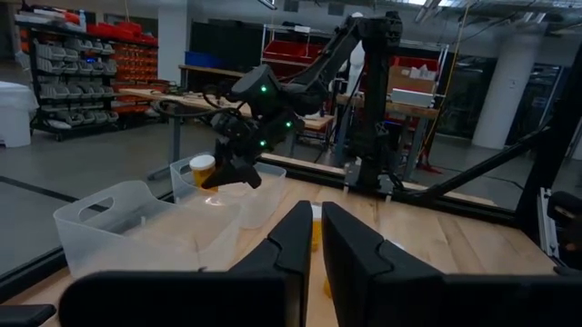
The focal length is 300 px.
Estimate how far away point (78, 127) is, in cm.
352.7
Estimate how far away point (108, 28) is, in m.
3.66
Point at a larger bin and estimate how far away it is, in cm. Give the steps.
Position in the image: (259, 200)
Opposite edges: (172, 188), (281, 198)
Size in the image = √((281 - 172)² + (198 - 188)²) = 109 px
Physical size ≈ 21.1 cm
Distance = focal length × physical size / size in the image = 300 × 21.1 / 109 = 58.1 cm
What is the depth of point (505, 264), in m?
0.53
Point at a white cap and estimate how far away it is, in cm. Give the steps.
Position in the image: (203, 162)
Opposite edges: (190, 162), (215, 162)
Size in the image = 215 - 190 = 25 px
Physical size ≈ 4.4 cm
Distance = focal length × physical size / size in the image = 300 × 4.4 / 25 = 52.8 cm
